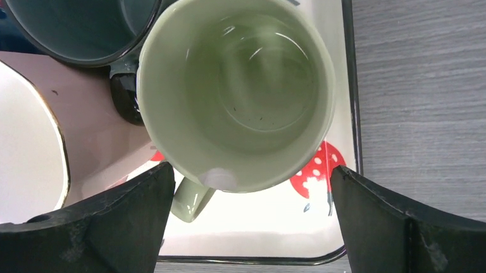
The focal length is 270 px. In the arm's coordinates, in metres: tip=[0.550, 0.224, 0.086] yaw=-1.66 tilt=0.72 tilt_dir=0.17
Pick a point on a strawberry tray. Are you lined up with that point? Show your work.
Strawberry tray: at (281, 230)
Going straight down, the gripper lands at: (251, 171)
Gap right in the image ≈ 0.008 m
Gap up in the image ≈ -0.071 m
Image right, in the arm's axes = (cos(yaw), sin(yaw)) = (cos(-1.66), sin(-1.66)) = (-0.089, -0.996)
Image up, in the arm's axes = (-sin(yaw), cos(yaw)) = (0.996, -0.089)
Move = gap right * image right + gap up * image up = 0.008 * (-0.089, -0.996) + (-0.071) * (0.996, -0.089) = (-0.071, -0.002) m
Goal = tip + move = (0.550, 0.224) + (-0.071, -0.002) = (0.479, 0.222) m
Length of the move = sqrt((-0.071)^2 + (-0.002)^2) = 0.071 m
Lined up (within 0.02 m)? 0.071 >= 0.02, so no
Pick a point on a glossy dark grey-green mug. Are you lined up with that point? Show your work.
Glossy dark grey-green mug: at (86, 21)
Going straight down, the gripper lands at: (251, 171)
Gap right in the image ≈ -0.102 m
Gap up in the image ≈ 0.084 m
Image right, in the arm's axes = (cos(yaw), sin(yaw)) = (cos(-1.66), sin(-1.66)) = (-0.089, -0.996)
Image up, in the arm's axes = (-sin(yaw), cos(yaw)) = (0.996, -0.089)
Move = gap right * image right + gap up * image up = -0.102 * (-0.089, -0.996) + 0.084 * (0.996, -0.089) = (0.093, 0.094) m
Goal = tip + move = (0.550, 0.224) + (0.093, 0.094) = (0.643, 0.318) m
Length of the move = sqrt(0.093^2 + 0.094^2) = 0.132 m
Lined up (within 0.02 m)? 0.132 >= 0.02, so no
